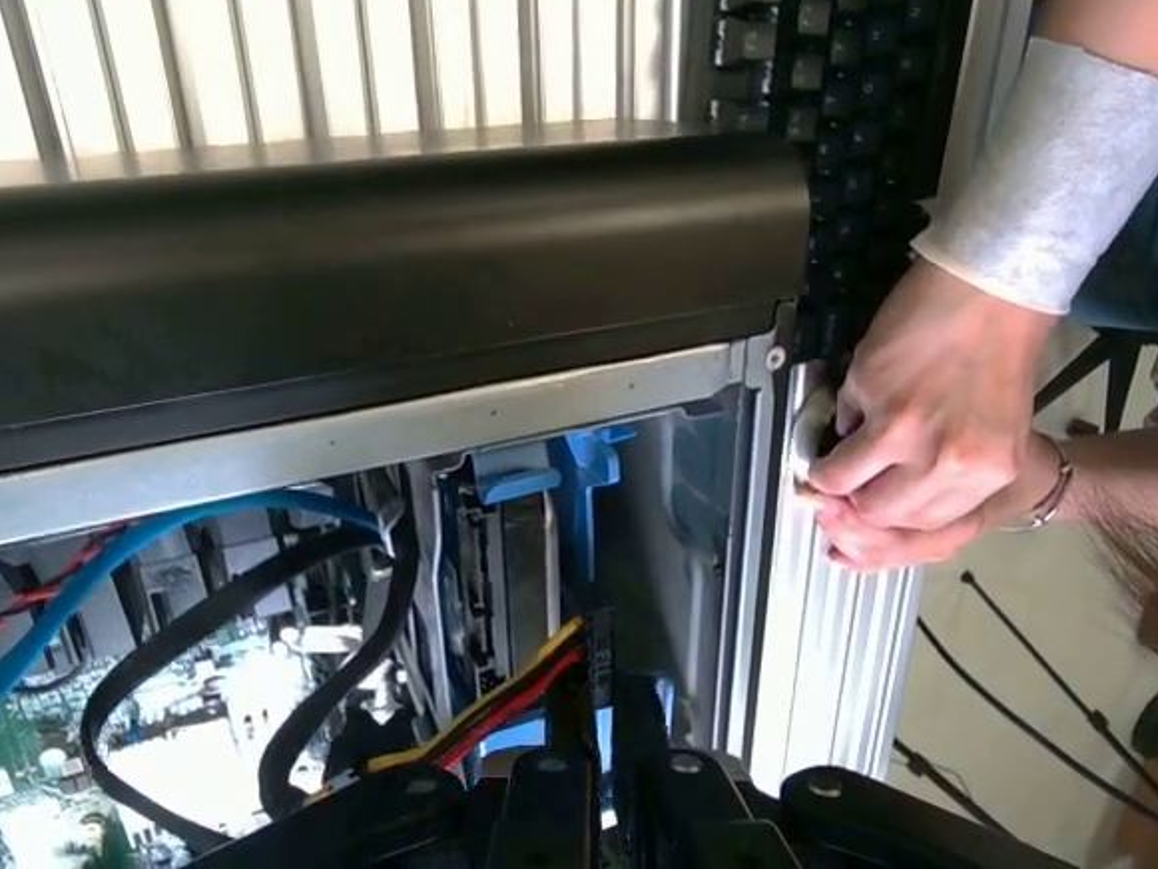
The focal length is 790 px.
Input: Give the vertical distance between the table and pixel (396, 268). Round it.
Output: 17 centimetres
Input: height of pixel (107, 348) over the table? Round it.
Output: 17 centimetres
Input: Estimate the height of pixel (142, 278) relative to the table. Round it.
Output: 17 centimetres
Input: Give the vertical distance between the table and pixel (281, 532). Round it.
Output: 10 centimetres
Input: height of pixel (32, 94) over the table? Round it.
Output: 0 centimetres
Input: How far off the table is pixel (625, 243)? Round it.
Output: 17 centimetres
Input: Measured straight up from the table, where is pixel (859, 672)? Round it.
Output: 0 centimetres
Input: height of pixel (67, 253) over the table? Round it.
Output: 17 centimetres
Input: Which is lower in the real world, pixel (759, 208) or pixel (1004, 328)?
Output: pixel (1004, 328)
